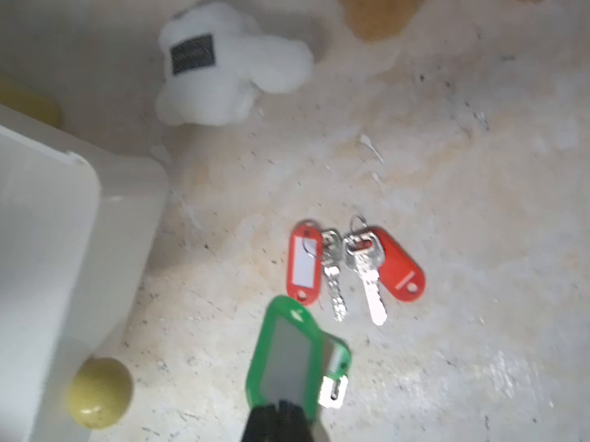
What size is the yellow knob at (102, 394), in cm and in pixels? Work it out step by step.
Real size: about 2.7 cm
Opposite edges: (73, 381), (128, 406)
Size in pixels = sqrt((128 - 73)^2 + (406 - 381)^2) = 60 px
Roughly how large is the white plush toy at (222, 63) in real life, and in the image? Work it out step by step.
Real size: about 8.9 cm
Opposite edges: (164, 63), (312, 65)
Size in pixels = sqrt((312 - 164)^2 + (65 - 63)^2) = 148 px
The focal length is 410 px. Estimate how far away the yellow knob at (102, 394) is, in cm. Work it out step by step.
Depth = focal length * real size / size in pixels = 410 * 2.7 / 60 = 18.4 cm
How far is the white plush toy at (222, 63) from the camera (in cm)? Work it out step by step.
Depth = focal length * real size / size in pixels = 410 * 8.9 / 148 = 24.7 cm
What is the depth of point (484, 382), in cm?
24.0
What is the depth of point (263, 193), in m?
0.273
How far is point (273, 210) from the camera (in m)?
0.272
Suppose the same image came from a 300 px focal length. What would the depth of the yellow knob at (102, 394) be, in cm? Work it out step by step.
Depth = focal length * real size / size in pixels = 300 * 2.7 / 60 = 13.5 cm
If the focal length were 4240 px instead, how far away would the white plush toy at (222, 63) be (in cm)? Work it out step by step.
Depth = focal length * real size / size in pixels = 4240 * 8.9 / 148 = 255.0 cm
